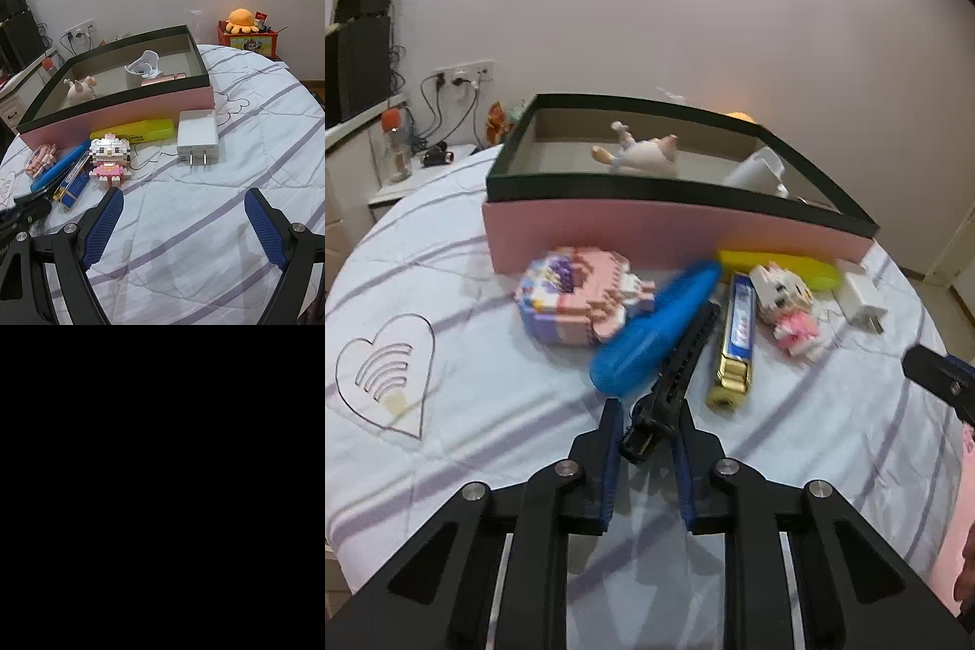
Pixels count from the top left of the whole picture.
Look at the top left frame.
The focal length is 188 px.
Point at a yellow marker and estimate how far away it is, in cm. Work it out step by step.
Location: (138, 132)
Opposite edges: (131, 122), (134, 144)
Span in pixels = sqrt((134 - 131)^2 + (144 - 122)^2) = 22 px
Real span: about 2.4 cm
Distance = focal length * real span / span in pixels = 188 * 2.4 / 22 = 20.5 cm
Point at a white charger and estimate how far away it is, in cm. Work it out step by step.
Location: (199, 135)
Opposite edges: (177, 138), (217, 136)
Span in pixels = sqrt((217 - 177)^2 + (138 - 136)^2) = 40 px
Real span: about 3.8 cm
Distance = focal length * real span / span in pixels = 188 * 3.8 / 40 = 17.9 cm
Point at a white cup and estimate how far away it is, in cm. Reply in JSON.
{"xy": [144, 67], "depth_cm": 25.2}
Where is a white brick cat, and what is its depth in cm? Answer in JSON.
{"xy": [109, 155], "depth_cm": 17.3}
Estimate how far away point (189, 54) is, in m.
0.341
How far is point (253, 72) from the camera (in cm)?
26.6
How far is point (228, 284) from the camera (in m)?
0.099
